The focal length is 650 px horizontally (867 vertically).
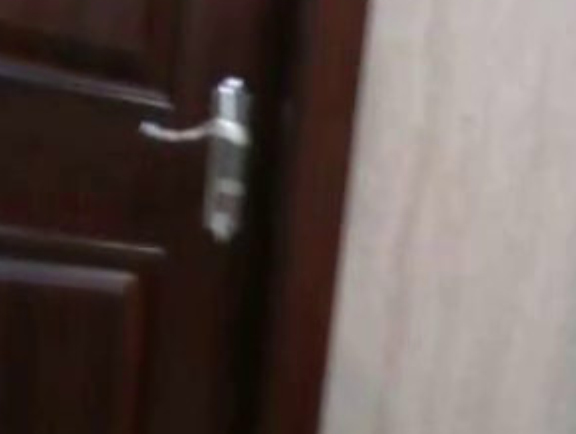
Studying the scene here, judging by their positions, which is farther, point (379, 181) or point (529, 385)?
point (529, 385)

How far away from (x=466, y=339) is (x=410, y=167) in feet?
0.63

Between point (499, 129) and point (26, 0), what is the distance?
57.4 centimetres

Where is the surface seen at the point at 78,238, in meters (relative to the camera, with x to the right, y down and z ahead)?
(-0.250, 0.022, 0.807)

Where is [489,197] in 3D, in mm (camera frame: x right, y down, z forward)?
(264, -20, 825)

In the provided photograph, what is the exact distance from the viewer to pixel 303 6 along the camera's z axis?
761 millimetres

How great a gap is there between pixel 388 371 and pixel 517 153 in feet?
0.90

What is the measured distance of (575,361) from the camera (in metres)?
0.88

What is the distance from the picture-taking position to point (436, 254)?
2.669ft

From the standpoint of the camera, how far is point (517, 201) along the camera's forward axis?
83.7 cm

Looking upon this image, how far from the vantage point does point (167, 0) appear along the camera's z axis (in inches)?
31.80

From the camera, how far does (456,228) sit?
2.683ft

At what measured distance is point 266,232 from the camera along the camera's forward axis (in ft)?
2.67

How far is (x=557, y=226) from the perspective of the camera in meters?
0.85

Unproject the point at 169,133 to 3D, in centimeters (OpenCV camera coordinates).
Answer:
(-14.3, -7.5, 82.0)

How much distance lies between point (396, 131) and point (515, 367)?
304 millimetres

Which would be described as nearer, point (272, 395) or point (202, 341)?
point (272, 395)

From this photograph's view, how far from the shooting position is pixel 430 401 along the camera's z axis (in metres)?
0.83

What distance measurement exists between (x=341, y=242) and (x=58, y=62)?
1.185 ft

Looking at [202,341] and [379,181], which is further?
[202,341]

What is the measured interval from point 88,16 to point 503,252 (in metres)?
0.56
